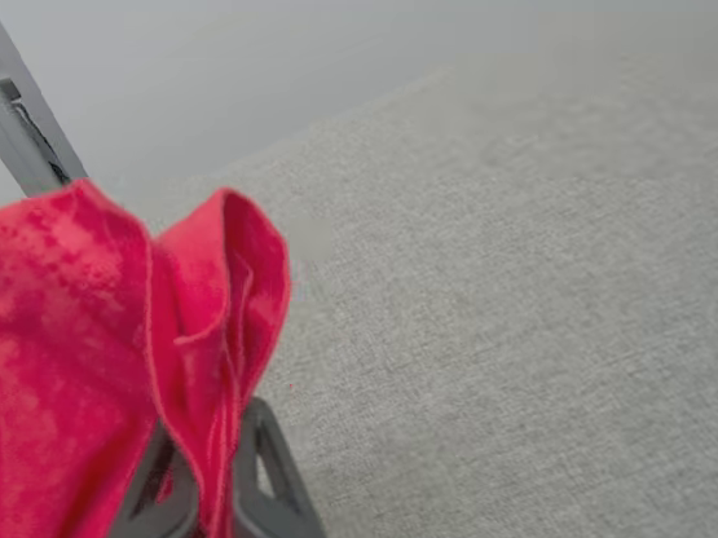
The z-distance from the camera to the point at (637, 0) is 28.6 in.
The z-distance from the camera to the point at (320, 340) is 9.0 in.
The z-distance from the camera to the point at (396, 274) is 9.9 in.
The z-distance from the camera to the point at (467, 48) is 27.5 in.
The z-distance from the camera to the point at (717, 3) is 29.7 in.
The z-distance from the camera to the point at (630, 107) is 12.5 in.
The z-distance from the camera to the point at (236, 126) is 26.2 in.
